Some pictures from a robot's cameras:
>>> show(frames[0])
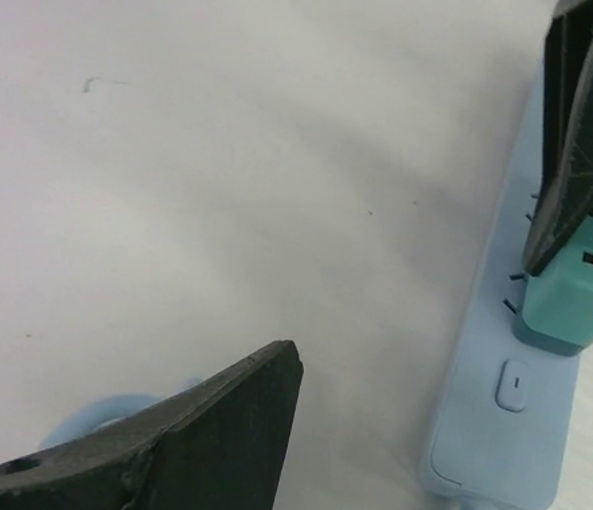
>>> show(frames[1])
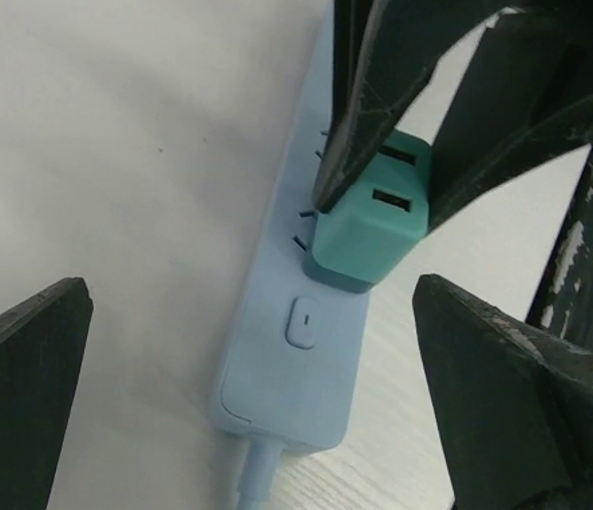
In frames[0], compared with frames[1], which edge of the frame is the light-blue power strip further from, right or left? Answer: left
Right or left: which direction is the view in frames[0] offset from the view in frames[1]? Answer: left
